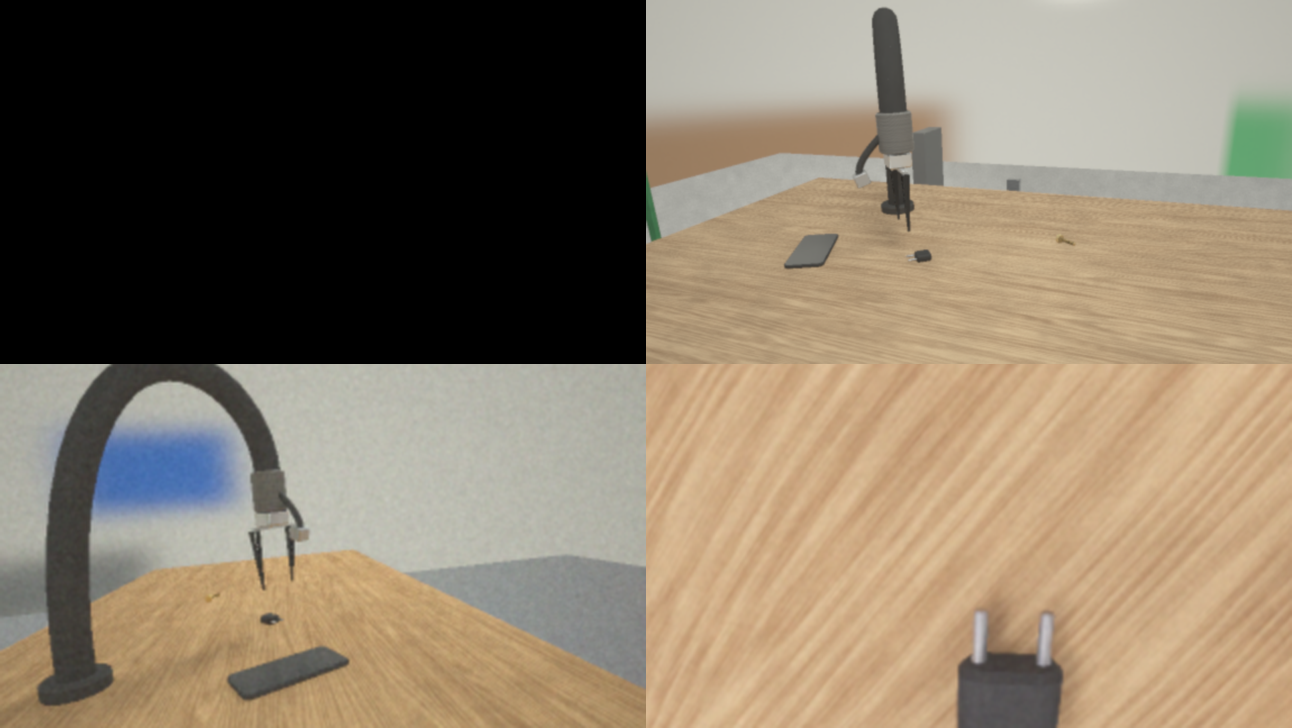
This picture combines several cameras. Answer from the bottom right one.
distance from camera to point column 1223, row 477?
16.6 centimeters from the camera.
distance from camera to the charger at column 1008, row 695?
17.1 centimeters from the camera.
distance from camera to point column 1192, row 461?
16.5 centimeters from the camera.
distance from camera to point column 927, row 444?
16.9 centimeters from the camera.
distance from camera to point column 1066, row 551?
17.6 centimeters from the camera.
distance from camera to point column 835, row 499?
17.5 centimeters from the camera.
